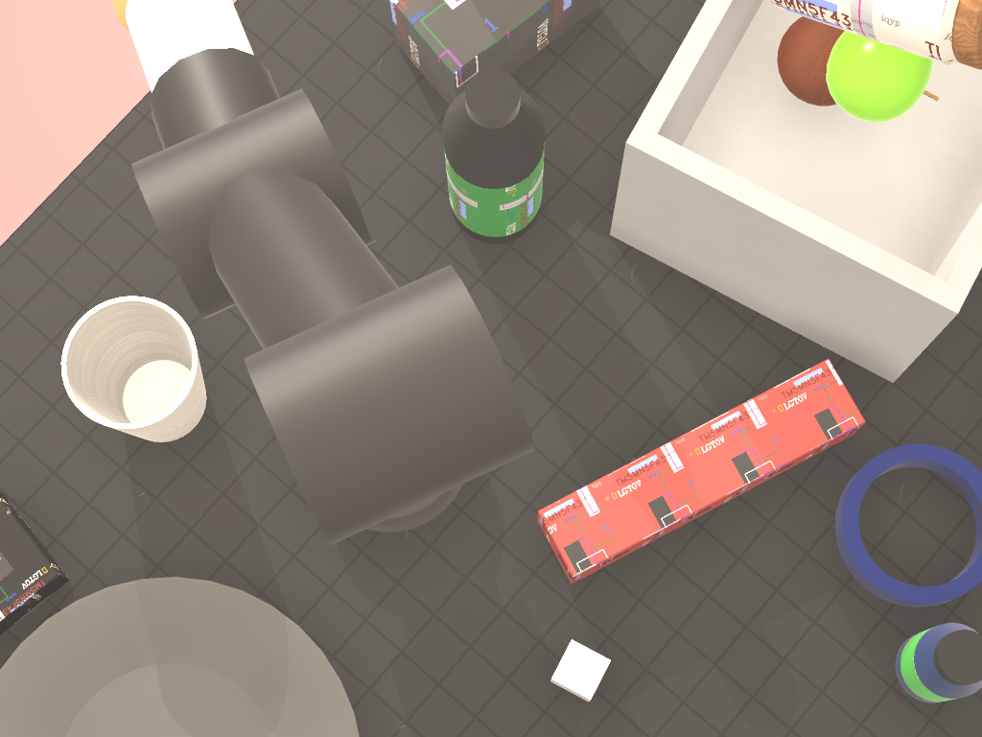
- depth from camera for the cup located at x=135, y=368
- 113.7 cm
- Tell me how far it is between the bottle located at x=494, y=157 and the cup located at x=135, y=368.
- 27.8 cm
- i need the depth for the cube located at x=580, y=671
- 107.2 cm
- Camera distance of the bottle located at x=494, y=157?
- 102.2 cm
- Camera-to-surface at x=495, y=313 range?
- 114.9 cm
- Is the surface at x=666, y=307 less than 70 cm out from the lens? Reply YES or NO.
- NO
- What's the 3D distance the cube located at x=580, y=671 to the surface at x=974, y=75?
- 46.2 cm
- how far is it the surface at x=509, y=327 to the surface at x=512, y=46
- 17.6 cm
